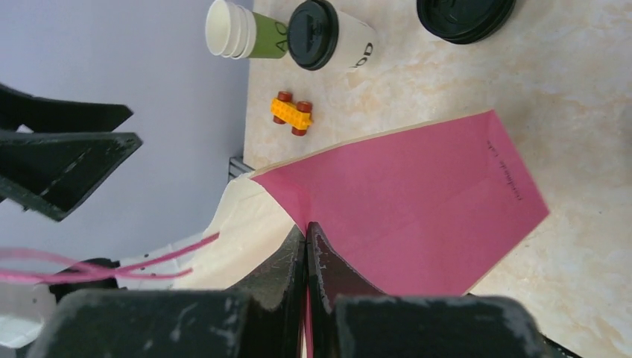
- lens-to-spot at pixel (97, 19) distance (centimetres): 58
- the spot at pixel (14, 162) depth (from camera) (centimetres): 23
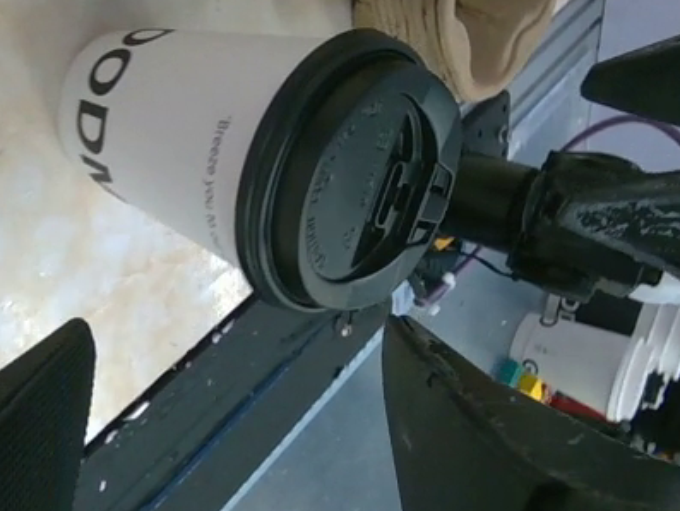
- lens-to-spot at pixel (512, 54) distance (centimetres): 39
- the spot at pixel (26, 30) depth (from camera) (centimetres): 24
